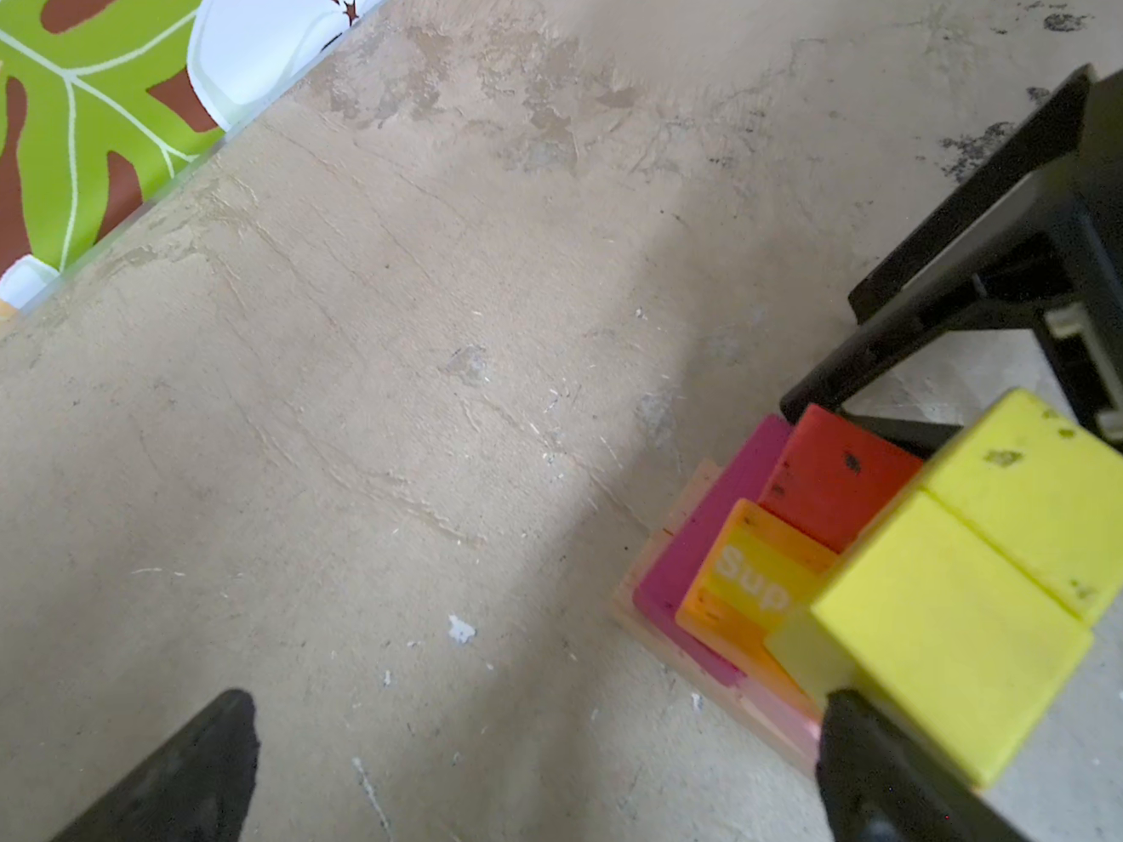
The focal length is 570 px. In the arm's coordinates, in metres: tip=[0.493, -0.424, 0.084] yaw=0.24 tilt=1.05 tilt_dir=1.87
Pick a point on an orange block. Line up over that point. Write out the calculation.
Orange block: pixel (766, 566)
Going straight down, the gripper lands at: (560, 759)
Error right in the image ≈ 0.047 m
Error up in the image ≈ 0.030 m
Image right, in the arm's axes = (cos(yaw), sin(yaw)) = (cos(0.24), sin(0.24)) = (0.971, 0.238)
Image up, in the arm's axes = (-sin(yaw), cos(yaw)) = (-0.238, 0.971)
Move = error right × image right + error up × image up = 0.047 × (0.971, 0.238) + 0.030 × (-0.238, 0.971) = (0.038, 0.040) m
Goal = tip + move = (0.493, -0.424) + (0.038, 0.040) = (0.531, -0.384) m
Length of the move = √(0.038² + 0.040²) = 0.055 m
Lined up before moving (within 0.02 m)? 0.055 ≥ 0.02, so no
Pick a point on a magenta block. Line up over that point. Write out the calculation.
Magenta block: pixel (664, 587)
Going straight down, the gripper lands at: (560, 759)
Error right in the image ≈ 0.027 m
Error up in the image ≈ 0.030 m
Image right, in the arm's axes = (cos(yaw), sin(yaw)) = (cos(0.24), sin(0.24)) = (0.971, 0.238)
Image up, in the arm's axes = (-sin(yaw), cos(yaw)) = (-0.238, 0.971)
Move = error right × image right + error up × image up = 0.027 × (0.971, 0.238) + 0.030 × (-0.238, 0.971) = (0.019, 0.036) m
Goal = tip + move = (0.493, -0.424) + (0.019, 0.036) = (0.512, -0.388) m
Length of the move = √(0.019² + 0.036²) = 0.041 m
Lined up before moving (within 0.02 m)? 0.041 ≥ 0.02, so no
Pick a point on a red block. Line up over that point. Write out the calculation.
Red block: pixel (840, 474)
Going straight down, the gripper lands at: (560, 759)
Error right in the image ≈ 0.069 m
Error up in the image ≈ 0.049 m
Image right, in the arm's axes = (cos(yaw), sin(yaw)) = (cos(0.24), sin(0.24)) = (0.971, 0.238)
Image up, in the arm's axes = (-sin(yaw), cos(yaw)) = (-0.238, 0.971)
Move = error right × image right + error up × image up = 0.069 × (0.971, 0.238) + 0.049 × (-0.238, 0.971) = (0.055, 0.064) m
Goal = tip + move = (0.493, -0.424) + (0.055, 0.064) = (0.548, -0.360) m
Length of the move = √(0.055² + 0.064²) = 0.084 m
Lined up before moving (within 0.02 m)? 0.084 ≥ 0.02, so no
